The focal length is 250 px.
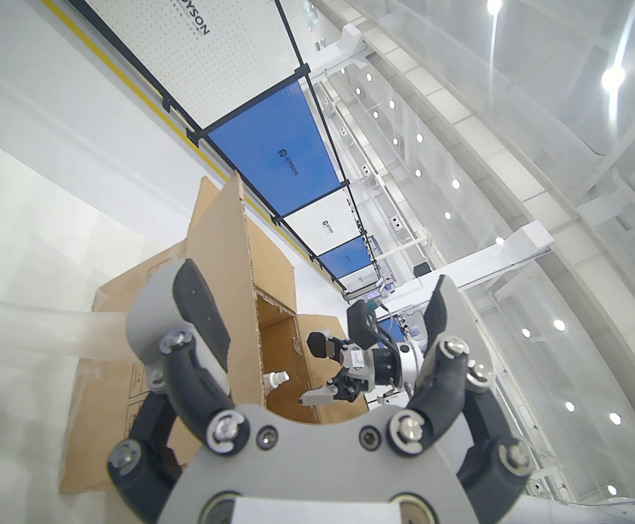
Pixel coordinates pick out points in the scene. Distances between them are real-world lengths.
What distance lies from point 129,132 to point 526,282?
28.842ft

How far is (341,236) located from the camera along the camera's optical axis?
4.117 m

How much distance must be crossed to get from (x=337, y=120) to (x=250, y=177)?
758.4 centimetres

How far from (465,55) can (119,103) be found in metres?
8.382

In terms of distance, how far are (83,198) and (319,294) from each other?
3213mm

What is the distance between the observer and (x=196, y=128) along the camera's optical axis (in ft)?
6.900

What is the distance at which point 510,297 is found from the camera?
734.0 cm

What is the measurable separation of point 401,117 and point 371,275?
6298 mm

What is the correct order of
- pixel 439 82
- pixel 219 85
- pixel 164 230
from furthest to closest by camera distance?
pixel 439 82, pixel 219 85, pixel 164 230

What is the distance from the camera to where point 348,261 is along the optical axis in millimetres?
4929

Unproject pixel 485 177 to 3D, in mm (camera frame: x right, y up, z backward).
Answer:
(4757, 2411, -6773)

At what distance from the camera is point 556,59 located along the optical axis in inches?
172.09

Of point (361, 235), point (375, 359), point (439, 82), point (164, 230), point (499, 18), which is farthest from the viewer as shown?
point (439, 82)

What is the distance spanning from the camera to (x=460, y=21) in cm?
578.9

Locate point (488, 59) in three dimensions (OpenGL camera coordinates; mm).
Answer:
(4254, 5093, -5698)

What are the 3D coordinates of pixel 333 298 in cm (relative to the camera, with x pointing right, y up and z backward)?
(32.5, -71.0, -480.0)

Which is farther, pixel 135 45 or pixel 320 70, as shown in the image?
pixel 320 70

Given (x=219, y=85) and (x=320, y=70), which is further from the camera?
(x=320, y=70)

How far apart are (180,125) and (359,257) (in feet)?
12.023

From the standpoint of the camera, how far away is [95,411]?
0.224 meters

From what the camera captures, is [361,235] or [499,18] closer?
[361,235]

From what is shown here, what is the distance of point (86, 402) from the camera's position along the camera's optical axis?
0.235 m

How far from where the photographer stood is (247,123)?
2.196 m
